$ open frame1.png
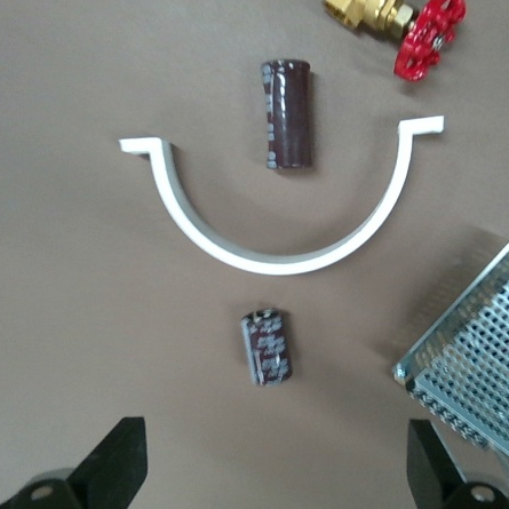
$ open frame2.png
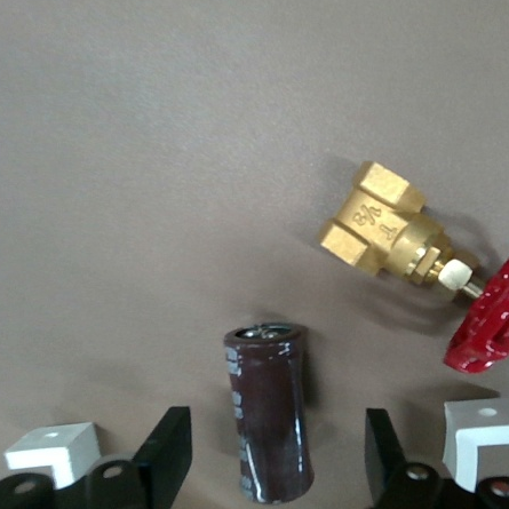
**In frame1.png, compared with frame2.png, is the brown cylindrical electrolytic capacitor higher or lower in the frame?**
Higher.

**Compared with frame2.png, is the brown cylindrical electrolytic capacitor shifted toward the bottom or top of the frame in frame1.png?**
Top.

